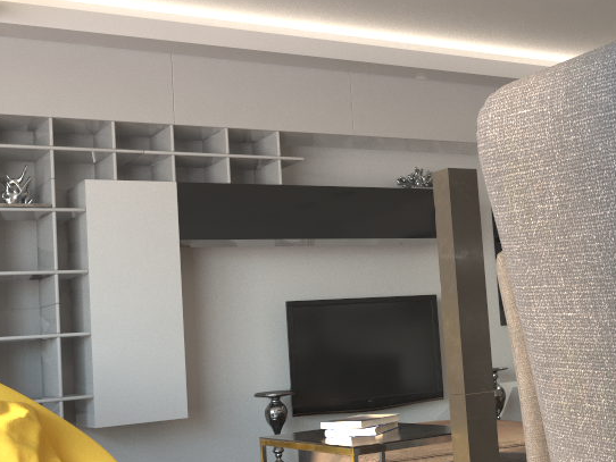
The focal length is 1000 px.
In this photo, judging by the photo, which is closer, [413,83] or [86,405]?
[86,405]

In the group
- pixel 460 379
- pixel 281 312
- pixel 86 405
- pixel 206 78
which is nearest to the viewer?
pixel 460 379

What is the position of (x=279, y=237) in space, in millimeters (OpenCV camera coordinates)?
(-162, 40, 5838)

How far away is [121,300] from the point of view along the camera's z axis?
5.38 meters

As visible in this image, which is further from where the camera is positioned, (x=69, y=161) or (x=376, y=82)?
(x=376, y=82)

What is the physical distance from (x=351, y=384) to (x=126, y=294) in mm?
1588

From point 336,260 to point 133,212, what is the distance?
1493 millimetres

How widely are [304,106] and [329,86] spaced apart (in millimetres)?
222

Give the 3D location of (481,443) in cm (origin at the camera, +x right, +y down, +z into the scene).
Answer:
(44, 54, 249)

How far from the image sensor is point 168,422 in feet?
19.0

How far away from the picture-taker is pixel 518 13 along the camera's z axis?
19.0ft

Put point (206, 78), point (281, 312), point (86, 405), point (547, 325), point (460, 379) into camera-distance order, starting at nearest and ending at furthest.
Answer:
point (547, 325) < point (460, 379) < point (86, 405) < point (206, 78) < point (281, 312)

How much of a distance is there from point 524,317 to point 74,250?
17.2 feet

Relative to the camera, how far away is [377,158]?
21.9 feet

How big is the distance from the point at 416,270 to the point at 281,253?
3.28 feet

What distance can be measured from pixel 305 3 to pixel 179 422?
2.47 metres

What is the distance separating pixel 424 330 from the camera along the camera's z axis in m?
6.50

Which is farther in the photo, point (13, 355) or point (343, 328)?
point (343, 328)

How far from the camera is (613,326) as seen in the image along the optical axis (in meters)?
0.43

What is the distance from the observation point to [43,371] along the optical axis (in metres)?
5.46

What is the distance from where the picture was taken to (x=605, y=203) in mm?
415

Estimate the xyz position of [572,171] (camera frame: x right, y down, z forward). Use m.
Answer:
(0.12, -0.03, 0.43)

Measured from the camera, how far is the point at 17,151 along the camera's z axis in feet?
17.5
